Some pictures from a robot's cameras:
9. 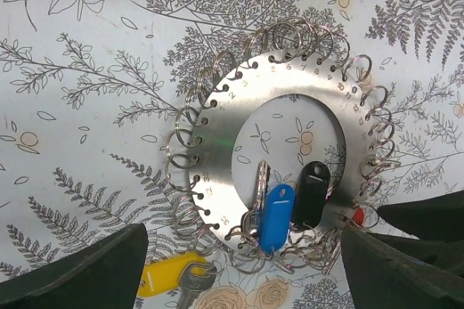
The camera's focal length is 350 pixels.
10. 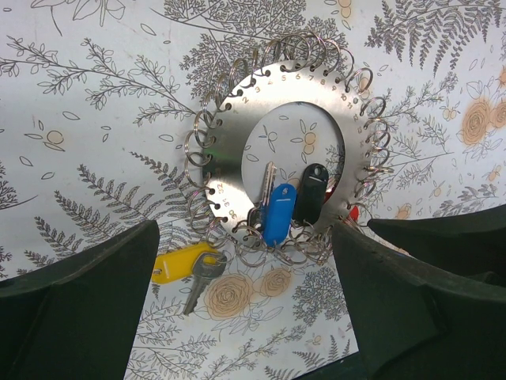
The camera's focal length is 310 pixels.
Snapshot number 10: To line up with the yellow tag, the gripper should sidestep left.
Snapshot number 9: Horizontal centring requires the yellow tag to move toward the right.
